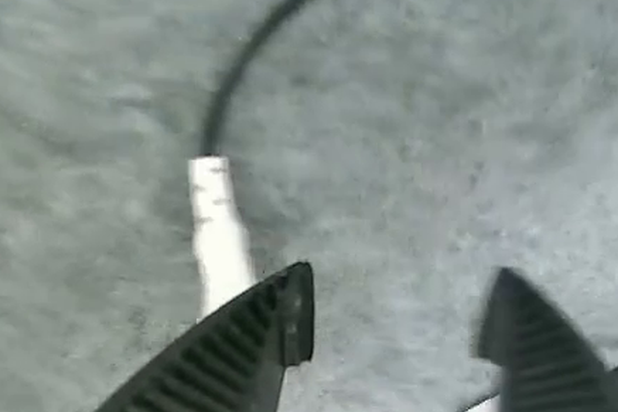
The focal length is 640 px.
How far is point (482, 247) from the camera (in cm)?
18.0
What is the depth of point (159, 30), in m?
0.145
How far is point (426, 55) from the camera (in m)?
0.160
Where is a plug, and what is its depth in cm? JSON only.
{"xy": [217, 225], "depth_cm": 15.8}
